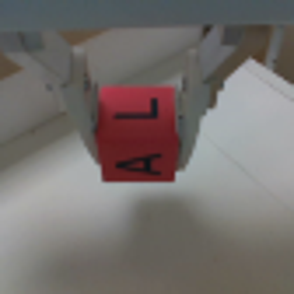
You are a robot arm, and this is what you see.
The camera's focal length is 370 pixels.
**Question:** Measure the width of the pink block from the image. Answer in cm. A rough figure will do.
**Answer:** 4 centimetres

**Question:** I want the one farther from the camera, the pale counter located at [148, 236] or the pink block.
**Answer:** the pale counter

